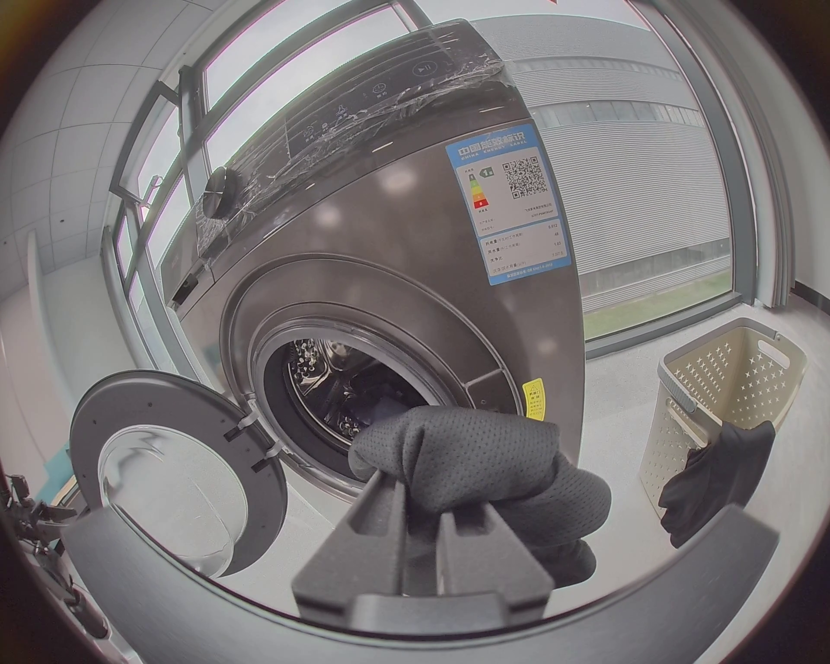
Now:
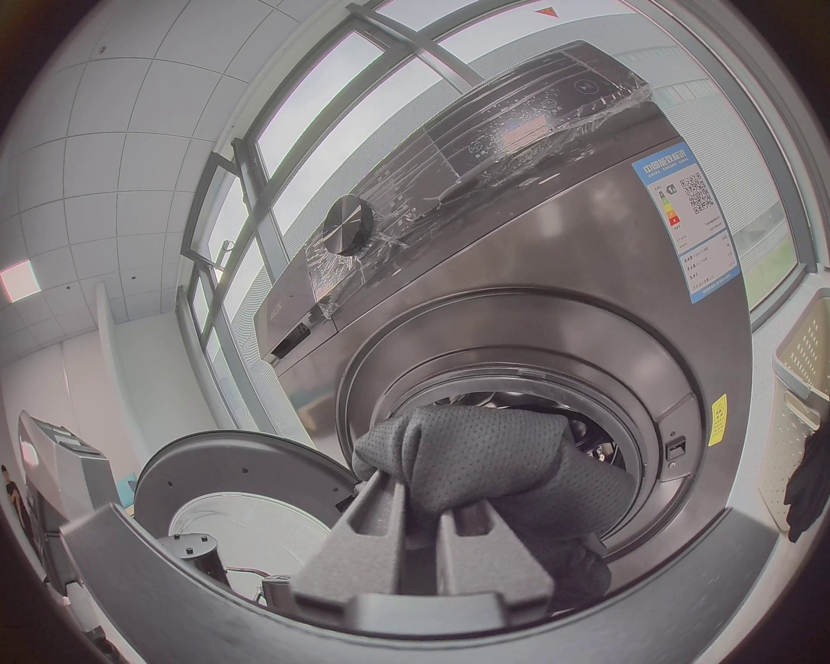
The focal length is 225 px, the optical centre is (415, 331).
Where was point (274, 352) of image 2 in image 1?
[174, 298]
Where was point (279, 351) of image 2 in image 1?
[178, 297]
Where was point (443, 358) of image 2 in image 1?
[287, 308]
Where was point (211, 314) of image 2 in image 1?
[135, 256]
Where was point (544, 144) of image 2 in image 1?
[360, 129]
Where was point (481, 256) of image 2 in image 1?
[304, 227]
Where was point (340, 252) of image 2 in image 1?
[211, 216]
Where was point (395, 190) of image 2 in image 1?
[253, 164]
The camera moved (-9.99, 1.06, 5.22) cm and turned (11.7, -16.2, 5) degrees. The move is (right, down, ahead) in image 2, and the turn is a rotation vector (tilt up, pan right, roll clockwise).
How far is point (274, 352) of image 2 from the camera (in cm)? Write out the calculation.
Match in image 1: (174, 298)
Lens distortion: too large to triangulate
Estimated depth ≈ 32.1 cm
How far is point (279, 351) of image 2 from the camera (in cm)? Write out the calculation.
Match in image 1: (178, 297)
Lens distortion: too large to triangulate
Estimated depth ≈ 31.7 cm
